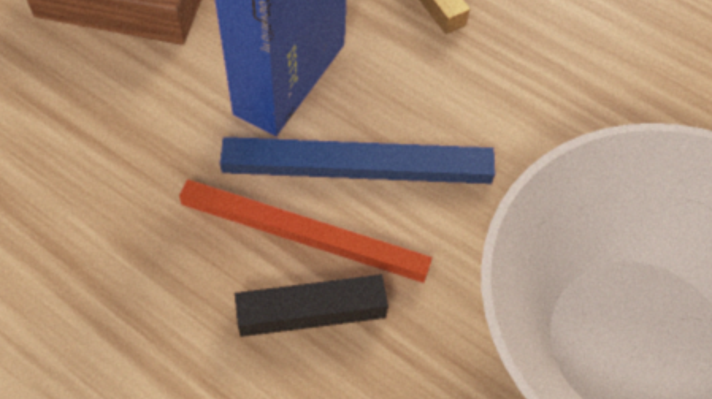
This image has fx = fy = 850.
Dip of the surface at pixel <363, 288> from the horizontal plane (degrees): 0
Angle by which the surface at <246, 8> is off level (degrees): 90
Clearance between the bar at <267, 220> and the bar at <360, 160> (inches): 0.5
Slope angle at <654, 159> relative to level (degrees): 56
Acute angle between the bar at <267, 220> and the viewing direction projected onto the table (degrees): 75
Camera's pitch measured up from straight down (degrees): 31
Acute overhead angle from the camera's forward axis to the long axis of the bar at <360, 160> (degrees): 88
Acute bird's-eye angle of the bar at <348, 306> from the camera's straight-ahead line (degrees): 77
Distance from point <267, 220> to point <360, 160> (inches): 2.1
